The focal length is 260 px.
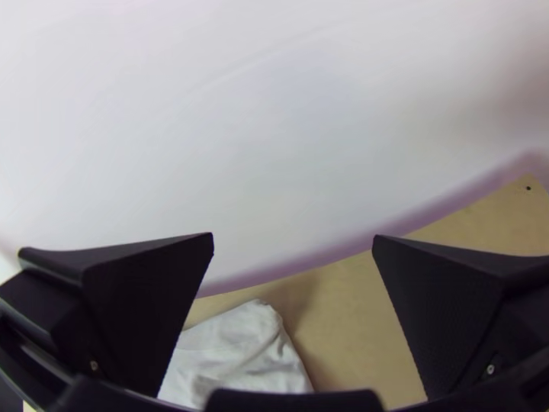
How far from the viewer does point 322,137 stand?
21.5cm

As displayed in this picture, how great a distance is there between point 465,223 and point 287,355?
0.223 m

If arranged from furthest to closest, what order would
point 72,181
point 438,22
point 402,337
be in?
1. point 72,181
2. point 402,337
3. point 438,22

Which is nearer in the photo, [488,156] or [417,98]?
[417,98]

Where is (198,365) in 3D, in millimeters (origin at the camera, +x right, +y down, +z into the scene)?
(-90, 188, 255)

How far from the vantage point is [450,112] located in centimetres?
20.3

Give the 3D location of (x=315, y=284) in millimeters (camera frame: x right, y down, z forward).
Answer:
(41, 83, 265)

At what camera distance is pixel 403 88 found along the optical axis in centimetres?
18.6

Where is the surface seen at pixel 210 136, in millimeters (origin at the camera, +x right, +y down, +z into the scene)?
(-53, -56, 205)

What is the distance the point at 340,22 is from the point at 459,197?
0.236m

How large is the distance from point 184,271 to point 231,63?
0.146m

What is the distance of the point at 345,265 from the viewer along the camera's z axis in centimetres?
26.2

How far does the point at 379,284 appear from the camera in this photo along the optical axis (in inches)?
9.12

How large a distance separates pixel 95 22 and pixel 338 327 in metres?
0.332

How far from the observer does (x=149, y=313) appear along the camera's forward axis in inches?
2.58

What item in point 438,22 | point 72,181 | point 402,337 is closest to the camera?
point 438,22

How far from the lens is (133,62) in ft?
0.501

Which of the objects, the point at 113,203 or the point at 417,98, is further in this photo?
the point at 113,203

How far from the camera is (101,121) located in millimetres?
181

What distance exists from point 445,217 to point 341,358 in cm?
17.7

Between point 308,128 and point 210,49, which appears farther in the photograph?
point 308,128

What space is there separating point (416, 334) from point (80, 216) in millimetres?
343

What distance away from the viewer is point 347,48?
16.1cm
